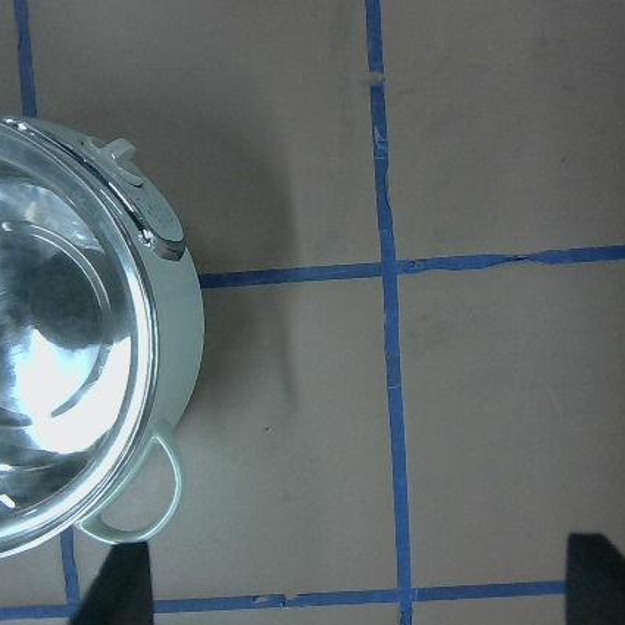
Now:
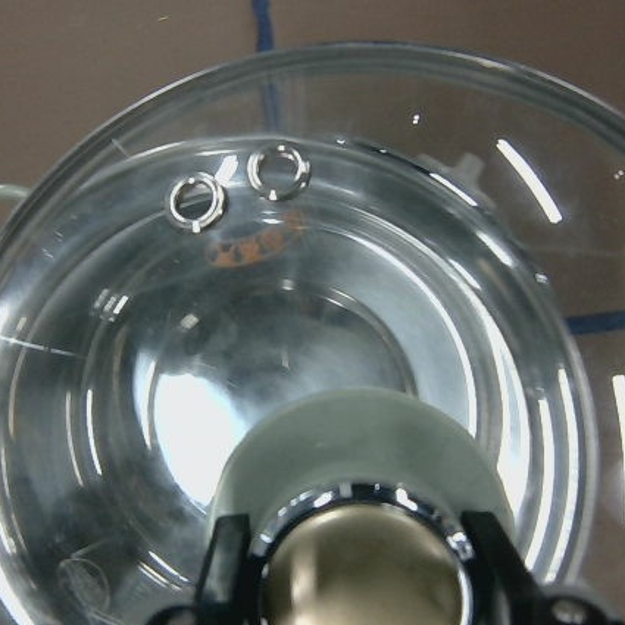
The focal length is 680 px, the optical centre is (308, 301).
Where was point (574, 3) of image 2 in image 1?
[257, 33]
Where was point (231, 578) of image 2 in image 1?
on the gripper
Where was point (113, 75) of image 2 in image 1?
out of view
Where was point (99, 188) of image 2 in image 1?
out of view
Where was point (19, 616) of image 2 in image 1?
out of view
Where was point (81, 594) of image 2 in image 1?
out of view
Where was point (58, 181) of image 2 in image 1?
out of view
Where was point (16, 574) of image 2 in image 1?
out of view
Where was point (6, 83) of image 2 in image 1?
out of view
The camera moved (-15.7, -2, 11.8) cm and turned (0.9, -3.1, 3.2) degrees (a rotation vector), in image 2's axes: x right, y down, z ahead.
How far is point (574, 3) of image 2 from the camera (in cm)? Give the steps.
Same point in image 1: (257, 33)
Lens distortion: small
With the camera's turn undone = (257, 33) rotated by (-0.9, 3.1, -3.2) degrees = (280, 48)
Shift in x = 280 − 574 = -294 px
Pixels from centre = 280 − 308 = -28 px
Depth = (focal length × move right − pixels from centre × move ahead) ÷ shift = (680 × (-15.7) − (-28) × 11.8) ÷ (-294) = (-10676 − (-330.4)) ÷ (-294) = -10345.6 ÷ (-294) = 35.2 cm
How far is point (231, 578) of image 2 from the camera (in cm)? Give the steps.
Same point in image 1: it moves with the camera, so can't triangulate
Depth ≈ 12.7 cm
